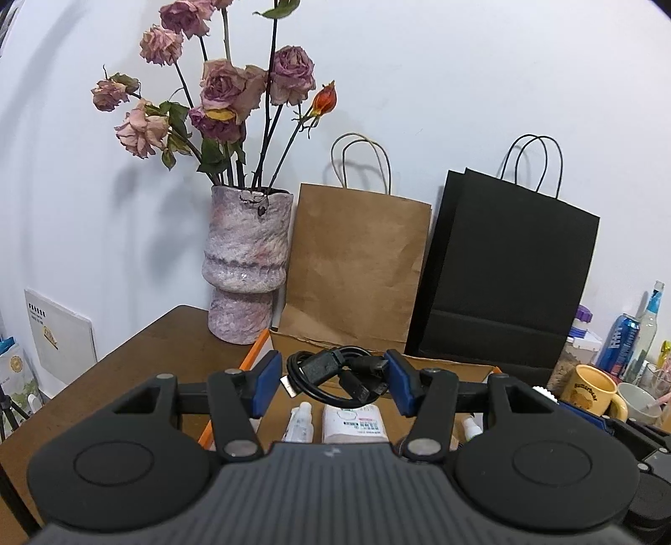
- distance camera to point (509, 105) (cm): 42.3
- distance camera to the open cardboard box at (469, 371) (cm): 39.9
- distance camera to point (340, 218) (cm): 46.6
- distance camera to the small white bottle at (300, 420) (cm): 30.9
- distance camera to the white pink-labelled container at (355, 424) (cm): 29.3
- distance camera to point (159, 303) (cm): 61.3
